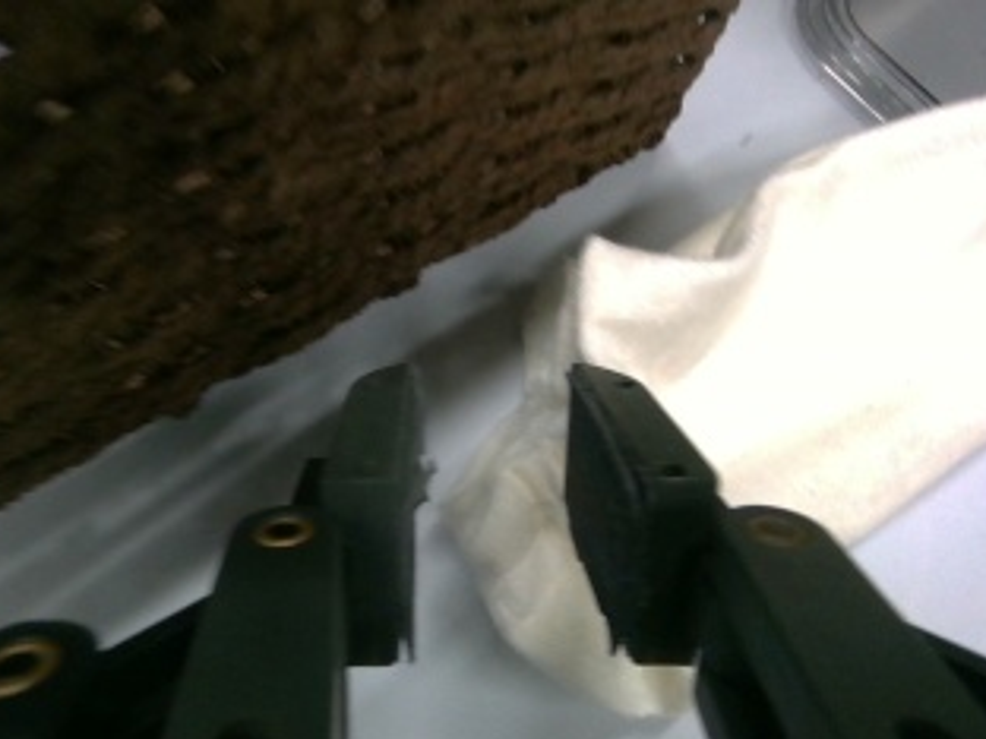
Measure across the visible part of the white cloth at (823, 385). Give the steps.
Physical size ≈ 7.3 cm
Edges: (696, 234), (916, 495)
Size in the image = √((916 − 696)² + (495 − 234)²) = 341 px
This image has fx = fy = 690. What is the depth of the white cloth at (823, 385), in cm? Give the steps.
Depth = focal length × physical size ÷ size in the image = 690 × 7.3 ÷ 341 = 14.8 cm
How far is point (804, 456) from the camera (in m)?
0.129
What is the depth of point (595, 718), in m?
0.128
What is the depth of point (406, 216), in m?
0.130
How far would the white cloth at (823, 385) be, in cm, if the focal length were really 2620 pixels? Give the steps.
Depth = focal length × physical size ÷ size in the image = 2620 × 7.3 ÷ 341 = 56.1 cm
